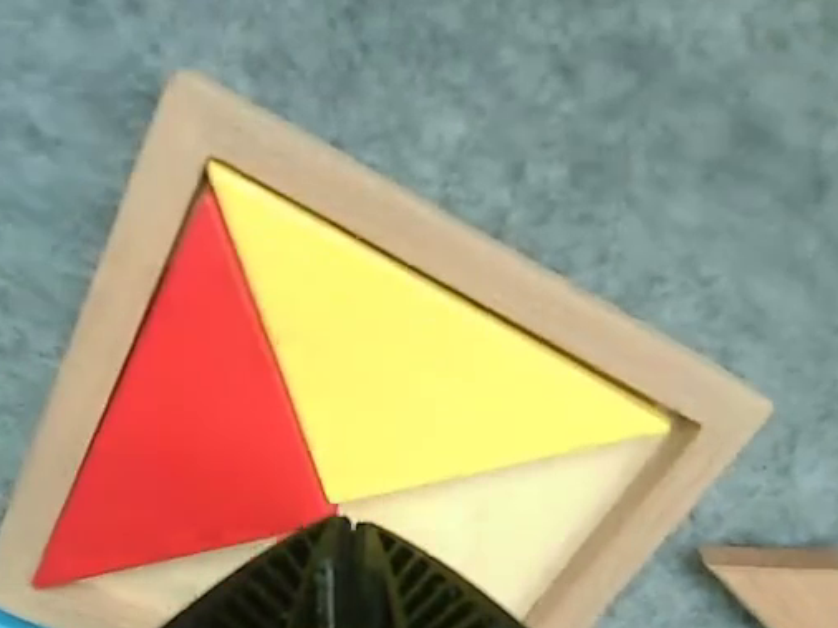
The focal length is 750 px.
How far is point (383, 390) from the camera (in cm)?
13.8
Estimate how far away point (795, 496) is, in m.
0.158
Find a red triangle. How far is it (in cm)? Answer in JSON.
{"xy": [194, 425], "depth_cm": 14.3}
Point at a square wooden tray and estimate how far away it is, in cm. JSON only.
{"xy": [103, 338], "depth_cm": 13.5}
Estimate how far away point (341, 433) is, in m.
0.142
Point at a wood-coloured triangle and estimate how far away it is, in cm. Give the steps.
Position in the image: (795, 600)
Opposite edges: (758, 622), (833, 547)
Size in the image = sqrt((833 - 758)^2 + (622 - 547)^2) = 106 px
Physical size: about 2.3 cm
Depth = focal length * physical size / size in the image = 750 * 2.3 / 106 = 16.3 cm
